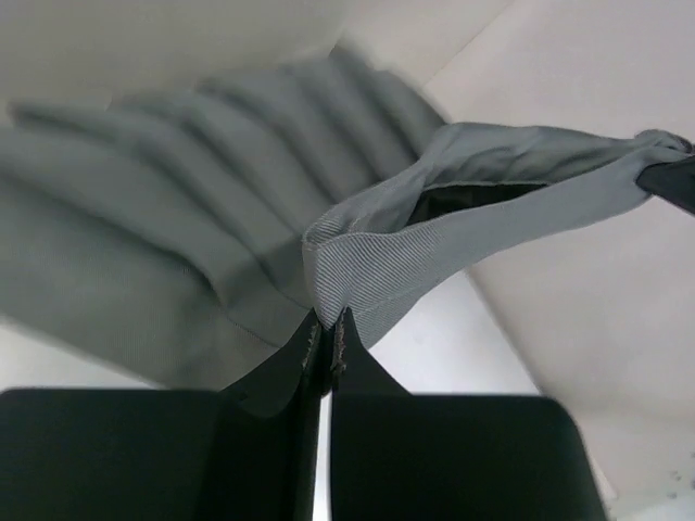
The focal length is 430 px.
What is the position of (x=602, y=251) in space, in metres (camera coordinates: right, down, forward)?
(0.450, -0.023, 0.747)

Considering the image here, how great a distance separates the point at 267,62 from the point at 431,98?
18.34 inches

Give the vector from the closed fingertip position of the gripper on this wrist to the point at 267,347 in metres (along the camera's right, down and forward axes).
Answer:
(-0.049, 0.041, 0.146)

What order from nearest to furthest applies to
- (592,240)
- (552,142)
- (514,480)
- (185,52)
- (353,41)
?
(514,480) → (552,142) → (185,52) → (353,41) → (592,240)

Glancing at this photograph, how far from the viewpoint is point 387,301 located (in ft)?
0.546

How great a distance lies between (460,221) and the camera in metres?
0.177

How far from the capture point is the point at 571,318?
82.4 centimetres

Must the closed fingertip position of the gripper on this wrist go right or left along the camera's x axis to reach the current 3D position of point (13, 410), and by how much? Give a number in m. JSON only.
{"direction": "left", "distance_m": 0.020}

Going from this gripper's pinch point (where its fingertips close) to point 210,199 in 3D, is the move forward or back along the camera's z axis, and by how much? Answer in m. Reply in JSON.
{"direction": "forward", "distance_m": 0.152}

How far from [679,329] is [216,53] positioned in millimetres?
822

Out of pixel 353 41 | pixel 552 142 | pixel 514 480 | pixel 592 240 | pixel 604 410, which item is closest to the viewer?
pixel 514 480

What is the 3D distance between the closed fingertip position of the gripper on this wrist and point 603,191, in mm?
221

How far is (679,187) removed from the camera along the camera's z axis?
31.4 cm

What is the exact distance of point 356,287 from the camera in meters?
0.149

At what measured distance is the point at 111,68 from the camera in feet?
1.106

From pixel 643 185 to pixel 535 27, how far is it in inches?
19.34

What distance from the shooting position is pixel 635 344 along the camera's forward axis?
0.772 meters

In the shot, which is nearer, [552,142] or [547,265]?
[552,142]

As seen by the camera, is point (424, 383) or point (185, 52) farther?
point (424, 383)

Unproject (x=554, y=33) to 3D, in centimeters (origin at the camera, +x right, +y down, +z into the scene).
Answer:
(32.6, -36.5, 66.6)

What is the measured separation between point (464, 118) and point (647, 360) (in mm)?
559

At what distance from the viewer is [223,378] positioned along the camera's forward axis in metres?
0.278

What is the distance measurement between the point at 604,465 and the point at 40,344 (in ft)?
3.436

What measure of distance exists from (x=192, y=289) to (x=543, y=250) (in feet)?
2.316

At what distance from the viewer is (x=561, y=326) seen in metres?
0.842

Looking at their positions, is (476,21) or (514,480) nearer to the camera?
(514,480)

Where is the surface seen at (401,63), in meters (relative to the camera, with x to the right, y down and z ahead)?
(0.083, -0.312, 0.659)
